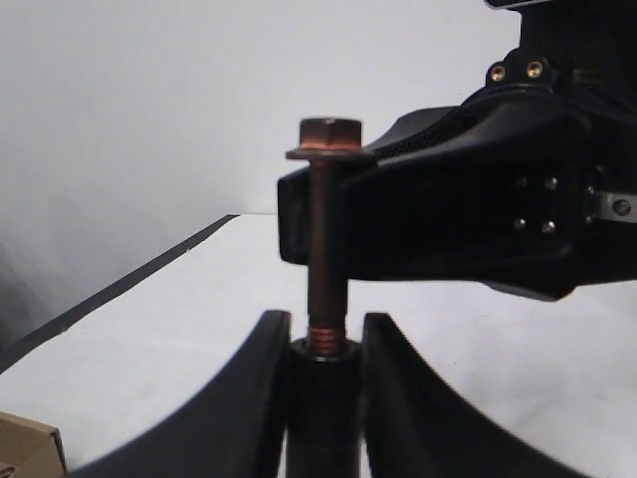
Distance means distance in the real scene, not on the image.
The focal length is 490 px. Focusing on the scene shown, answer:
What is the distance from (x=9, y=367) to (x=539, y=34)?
537 mm

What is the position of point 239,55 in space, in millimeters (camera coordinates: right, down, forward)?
(-119, -241, 733)

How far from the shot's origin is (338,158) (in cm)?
10.3

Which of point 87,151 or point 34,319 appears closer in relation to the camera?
point 87,151

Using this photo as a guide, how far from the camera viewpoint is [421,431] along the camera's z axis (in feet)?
0.230

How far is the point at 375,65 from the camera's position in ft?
2.174

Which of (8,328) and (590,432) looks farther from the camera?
(8,328)

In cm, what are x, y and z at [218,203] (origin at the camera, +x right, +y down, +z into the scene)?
(-18.0, -2.5, 87.6)

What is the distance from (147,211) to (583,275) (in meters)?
0.897

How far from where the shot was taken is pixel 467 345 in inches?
17.30

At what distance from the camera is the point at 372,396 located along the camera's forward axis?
0.321 feet

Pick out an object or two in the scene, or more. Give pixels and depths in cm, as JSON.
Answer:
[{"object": "black sleeve", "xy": [322, 398], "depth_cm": 10.4}, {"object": "bolt", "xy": [320, 249], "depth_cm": 10.6}]

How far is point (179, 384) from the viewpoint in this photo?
1.416 ft

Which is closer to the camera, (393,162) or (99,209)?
(393,162)

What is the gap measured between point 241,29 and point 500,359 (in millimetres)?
557

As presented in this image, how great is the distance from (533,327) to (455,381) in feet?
0.361

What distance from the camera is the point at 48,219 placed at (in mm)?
1051

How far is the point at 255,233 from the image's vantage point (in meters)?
0.767
